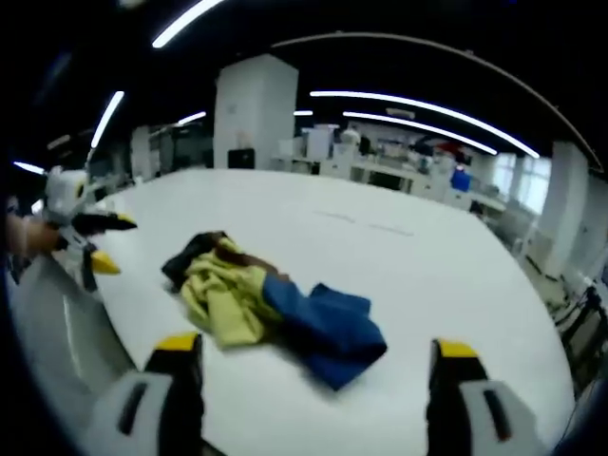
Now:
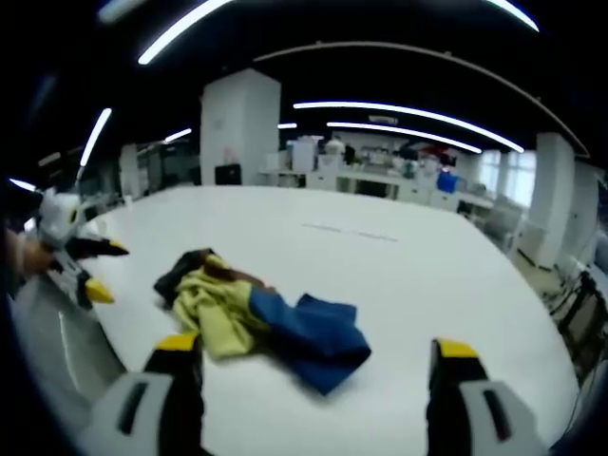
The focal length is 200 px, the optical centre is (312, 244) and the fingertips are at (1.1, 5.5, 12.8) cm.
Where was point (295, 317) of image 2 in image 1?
[309, 308]
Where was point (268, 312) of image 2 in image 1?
[281, 301]
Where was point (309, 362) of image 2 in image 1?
[322, 356]
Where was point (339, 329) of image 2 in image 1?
[355, 322]
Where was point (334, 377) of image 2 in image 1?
[348, 373]
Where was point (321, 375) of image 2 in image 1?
[334, 370]
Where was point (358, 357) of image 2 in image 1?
[373, 353]
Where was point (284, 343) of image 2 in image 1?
[297, 334]
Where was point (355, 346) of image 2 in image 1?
[371, 341]
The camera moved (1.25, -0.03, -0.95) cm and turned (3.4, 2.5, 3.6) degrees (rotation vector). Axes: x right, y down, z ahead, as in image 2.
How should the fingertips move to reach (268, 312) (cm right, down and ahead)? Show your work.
Match in image 1: (281, 301)
Lens distortion: too large to triangulate
Estimated depth ≈ 20.1 cm
Right of the camera ≈ -4.8 cm
Down from the camera ≈ 7.2 cm
From the fingertips = (right, down, depth) − fingertips = (-4.8, 7.2, 20.1) − (1.1, 5.5, 12.8) = (-5.9, 1.7, 7.3) cm
Between the fingers? no
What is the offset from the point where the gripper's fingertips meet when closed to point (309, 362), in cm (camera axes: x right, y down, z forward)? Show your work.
Match in image 1: (322, 356)
Lens distortion: too large to triangulate
Estimated depth ≈ 17.7 cm
Right of the camera ≈ -0.4 cm
Down from the camera ≈ 12.0 cm
From the fingertips = (right, down, depth) − fingertips = (-0.4, 12.0, 17.7) − (1.1, 5.5, 12.8) = (-1.5, 6.5, 4.9) cm
Between the fingers? no
